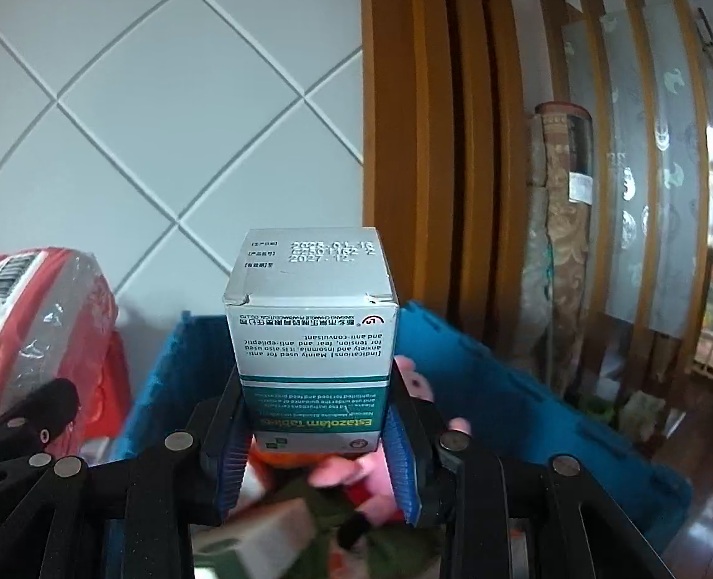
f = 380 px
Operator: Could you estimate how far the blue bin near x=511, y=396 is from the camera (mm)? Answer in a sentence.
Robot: It's 393 mm away.
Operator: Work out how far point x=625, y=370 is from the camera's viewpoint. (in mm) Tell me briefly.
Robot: 1149 mm from the camera.
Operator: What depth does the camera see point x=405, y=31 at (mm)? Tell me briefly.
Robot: Estimated at 766 mm.
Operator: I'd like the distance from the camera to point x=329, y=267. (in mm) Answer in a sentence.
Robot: Its depth is about 93 mm.
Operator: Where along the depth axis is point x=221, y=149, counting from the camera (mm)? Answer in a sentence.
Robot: Point x=221, y=149 sits about 757 mm away.
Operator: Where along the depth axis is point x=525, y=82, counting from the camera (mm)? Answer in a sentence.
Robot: I'd estimate 1120 mm.
